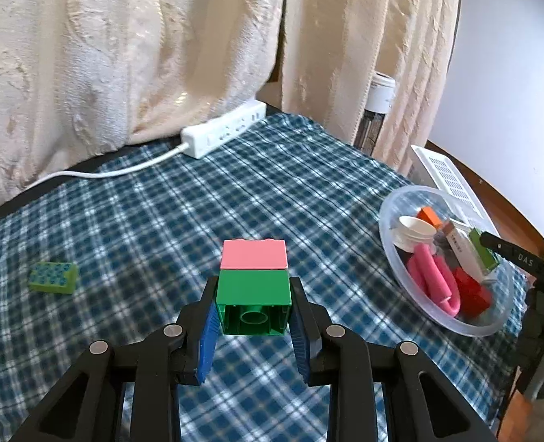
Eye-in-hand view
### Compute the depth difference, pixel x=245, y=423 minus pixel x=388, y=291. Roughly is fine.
-9 cm.

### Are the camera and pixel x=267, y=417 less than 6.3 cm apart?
No.

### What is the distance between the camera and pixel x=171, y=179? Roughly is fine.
32 cm.

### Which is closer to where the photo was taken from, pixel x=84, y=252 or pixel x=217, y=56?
Pixel x=84, y=252.

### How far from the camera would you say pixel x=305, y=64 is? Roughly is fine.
50 cm.

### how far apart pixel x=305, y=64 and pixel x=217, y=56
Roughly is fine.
27 cm.

